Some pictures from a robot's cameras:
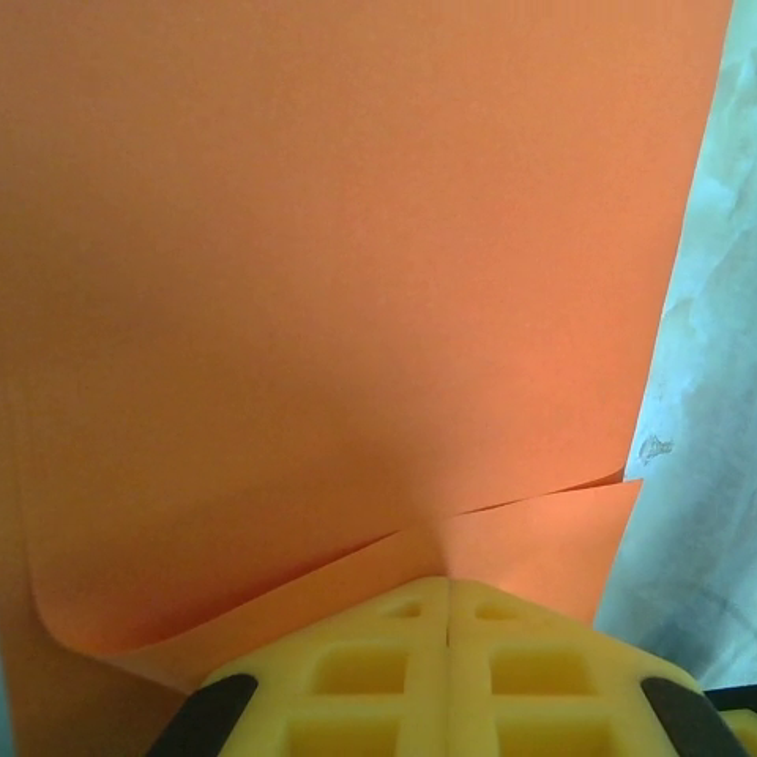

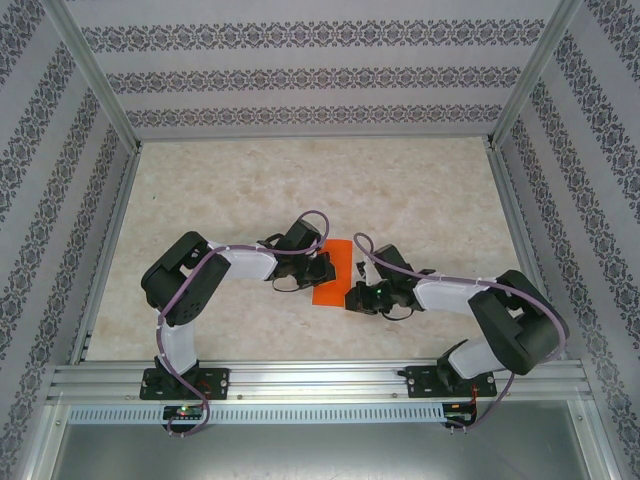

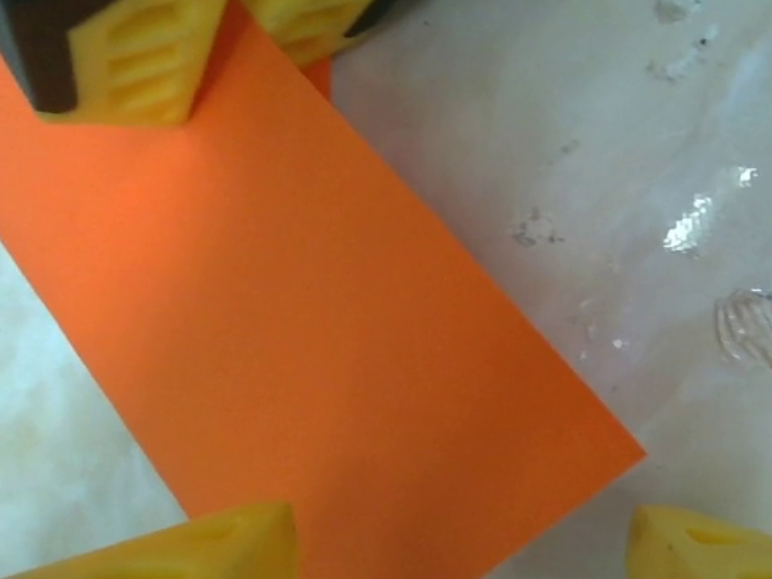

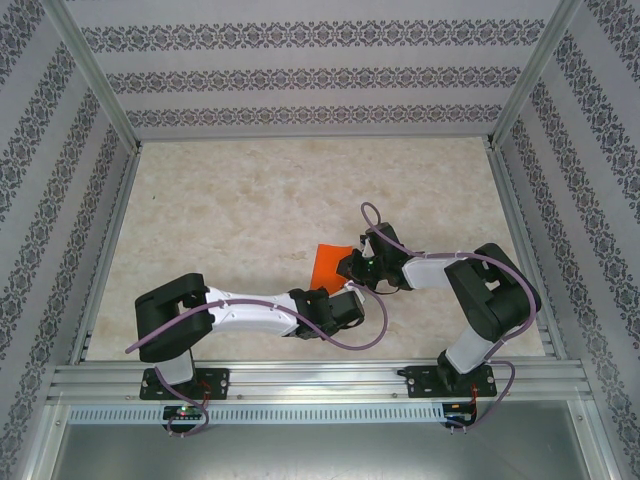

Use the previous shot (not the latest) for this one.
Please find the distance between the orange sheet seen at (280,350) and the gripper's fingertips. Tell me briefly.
0.046 metres in a straight line.
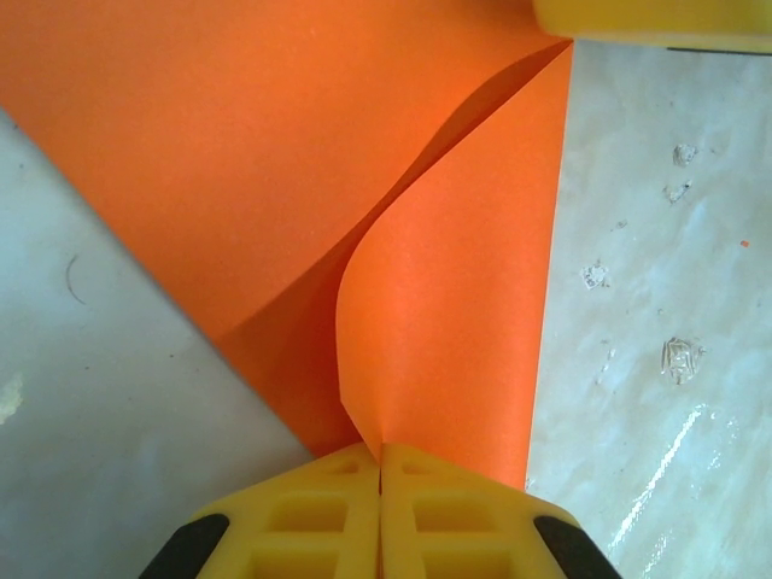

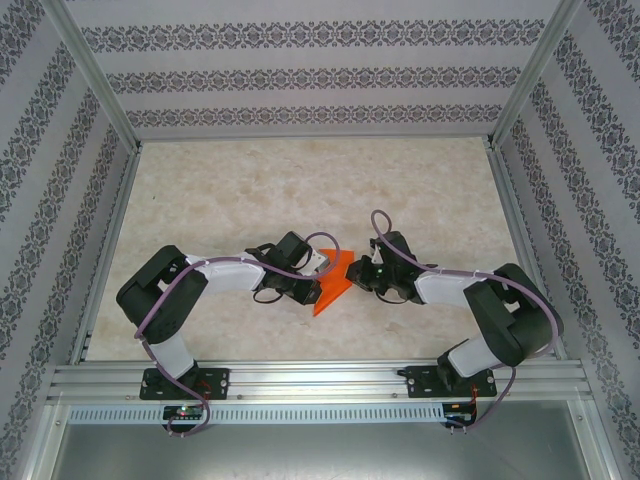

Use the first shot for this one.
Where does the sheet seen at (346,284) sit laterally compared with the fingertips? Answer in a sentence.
My estimate is 0.012 metres to the left.
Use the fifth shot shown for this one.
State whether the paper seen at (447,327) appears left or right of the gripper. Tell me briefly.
Right.
